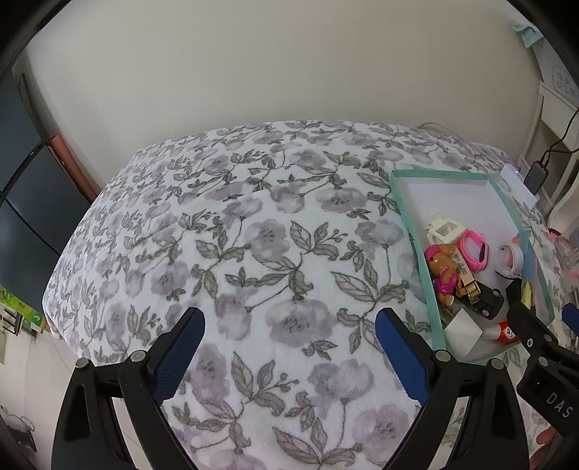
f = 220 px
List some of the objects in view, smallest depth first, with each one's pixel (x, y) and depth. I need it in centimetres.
white cube: [462, 333], 16.8 cm
teal-rimmed white box: [438, 341], 18.0 cm
brown toy bear: [447, 282], 19.4 cm
white plastic toy: [440, 230], 24.3 cm

